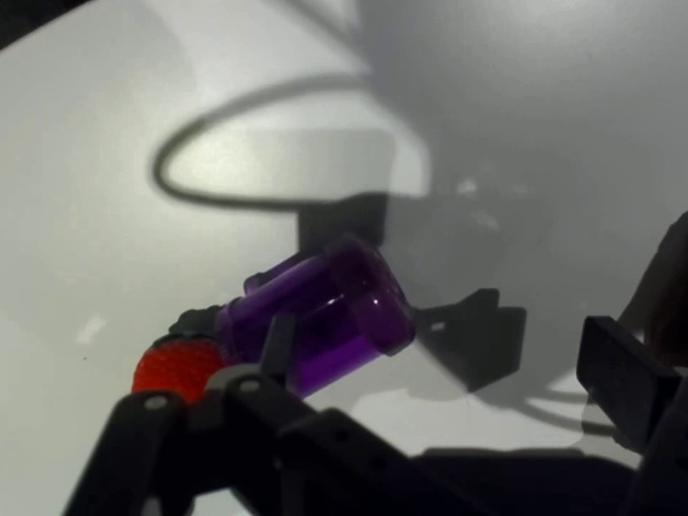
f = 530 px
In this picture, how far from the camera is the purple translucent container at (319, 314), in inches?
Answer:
Roughly 6.7 inches from the viewpoint.
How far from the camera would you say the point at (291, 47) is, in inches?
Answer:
I'd estimate 7.1 inches.
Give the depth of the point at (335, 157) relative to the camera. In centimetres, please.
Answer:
19.3 centimetres from the camera.
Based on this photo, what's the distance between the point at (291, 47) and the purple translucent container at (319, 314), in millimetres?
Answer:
That's roughly 92 millimetres.
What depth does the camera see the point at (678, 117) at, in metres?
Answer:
0.186 metres.
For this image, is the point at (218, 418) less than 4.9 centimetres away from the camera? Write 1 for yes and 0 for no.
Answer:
0
